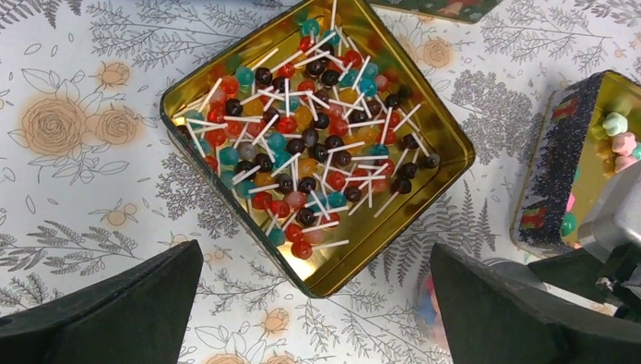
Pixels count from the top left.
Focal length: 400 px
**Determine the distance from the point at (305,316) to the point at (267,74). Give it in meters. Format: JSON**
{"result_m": 0.190}

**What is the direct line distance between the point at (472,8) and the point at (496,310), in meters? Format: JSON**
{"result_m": 0.342}

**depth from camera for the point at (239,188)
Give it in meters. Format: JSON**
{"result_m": 0.294}

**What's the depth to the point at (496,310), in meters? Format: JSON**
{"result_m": 0.092}

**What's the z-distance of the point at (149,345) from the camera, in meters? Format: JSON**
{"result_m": 0.104}

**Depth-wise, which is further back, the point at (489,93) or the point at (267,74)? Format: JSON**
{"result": "point at (489,93)"}

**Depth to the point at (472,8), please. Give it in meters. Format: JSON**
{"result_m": 0.363}

